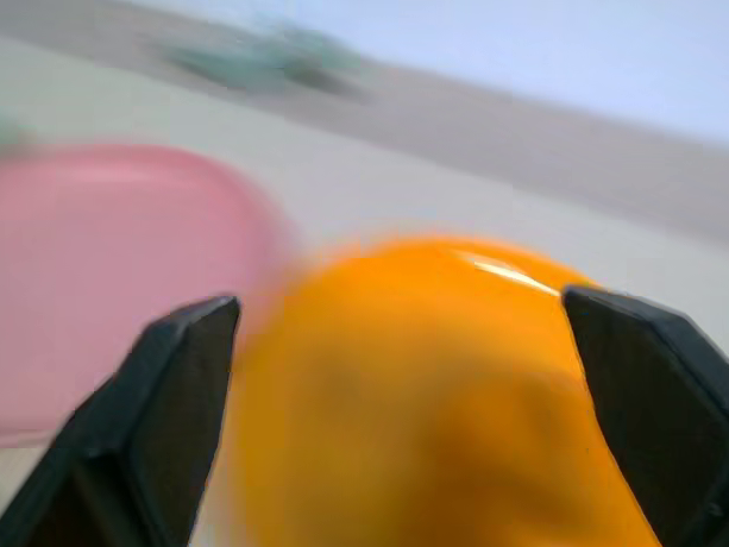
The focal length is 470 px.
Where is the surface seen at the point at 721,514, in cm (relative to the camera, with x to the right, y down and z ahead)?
(4.7, 3.2, 6.2)

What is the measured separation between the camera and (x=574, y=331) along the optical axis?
0.326 feet

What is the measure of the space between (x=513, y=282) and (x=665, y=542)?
188mm

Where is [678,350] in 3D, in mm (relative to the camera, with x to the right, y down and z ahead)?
(46, 11, 69)

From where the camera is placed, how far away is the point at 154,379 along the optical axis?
63mm

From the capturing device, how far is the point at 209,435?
0.081 meters

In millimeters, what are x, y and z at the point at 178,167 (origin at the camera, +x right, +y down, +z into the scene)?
(-116, -67, 290)

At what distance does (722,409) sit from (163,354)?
7.6 centimetres

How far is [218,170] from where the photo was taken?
0.289 metres

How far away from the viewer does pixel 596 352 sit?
0.090m

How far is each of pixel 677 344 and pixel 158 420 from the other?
0.246 ft

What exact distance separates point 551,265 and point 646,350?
18.7cm

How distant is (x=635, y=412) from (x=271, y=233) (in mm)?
206

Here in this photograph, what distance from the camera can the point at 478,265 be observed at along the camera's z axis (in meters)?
0.258

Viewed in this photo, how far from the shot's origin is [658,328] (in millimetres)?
73

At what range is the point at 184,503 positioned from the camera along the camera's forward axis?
0.070m

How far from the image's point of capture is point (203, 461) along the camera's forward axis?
77 millimetres
